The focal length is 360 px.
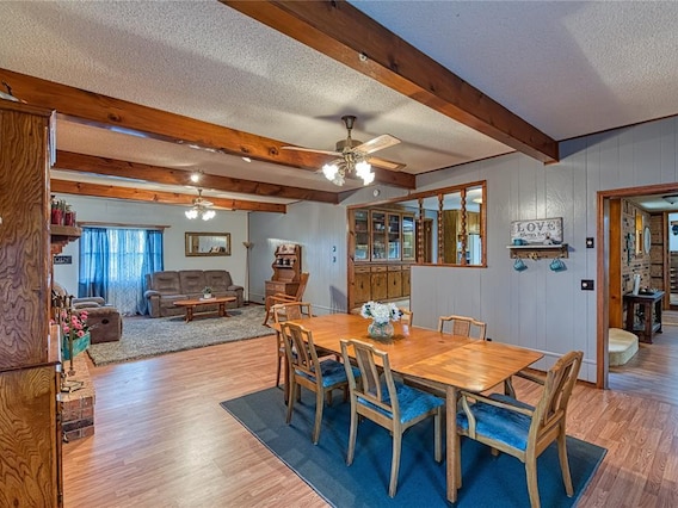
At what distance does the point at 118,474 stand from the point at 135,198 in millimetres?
5217

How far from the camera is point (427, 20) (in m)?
1.79

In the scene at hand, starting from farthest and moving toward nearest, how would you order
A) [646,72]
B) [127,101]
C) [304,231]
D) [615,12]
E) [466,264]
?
[304,231] → [466,264] → [127,101] → [646,72] → [615,12]

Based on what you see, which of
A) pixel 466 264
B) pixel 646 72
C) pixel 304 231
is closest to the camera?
pixel 646 72

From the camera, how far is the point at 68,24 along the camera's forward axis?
1.90 meters

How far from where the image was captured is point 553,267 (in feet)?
12.4

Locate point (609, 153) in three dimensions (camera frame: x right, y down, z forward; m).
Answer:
(2.64, -0.98, 3.39)

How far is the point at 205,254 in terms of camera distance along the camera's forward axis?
9.20m

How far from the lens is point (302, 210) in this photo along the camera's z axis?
26.3 ft

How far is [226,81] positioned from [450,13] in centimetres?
150

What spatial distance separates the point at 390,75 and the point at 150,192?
5.88 metres

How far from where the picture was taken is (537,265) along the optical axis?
12.9 feet

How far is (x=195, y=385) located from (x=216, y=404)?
614mm

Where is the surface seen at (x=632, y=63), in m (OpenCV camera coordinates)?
(1.82, -1.18, 2.14)

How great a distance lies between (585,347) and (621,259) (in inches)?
90.0

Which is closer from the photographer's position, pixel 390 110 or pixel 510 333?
pixel 390 110

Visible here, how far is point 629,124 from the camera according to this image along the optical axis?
3.21 metres

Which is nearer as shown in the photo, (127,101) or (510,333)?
(127,101)

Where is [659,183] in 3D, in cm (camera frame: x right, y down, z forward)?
(288, -64, 310)

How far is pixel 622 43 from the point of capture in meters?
1.94

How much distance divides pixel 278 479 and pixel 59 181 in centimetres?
583

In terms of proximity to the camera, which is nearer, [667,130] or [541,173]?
[667,130]

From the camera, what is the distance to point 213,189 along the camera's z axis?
5.52m
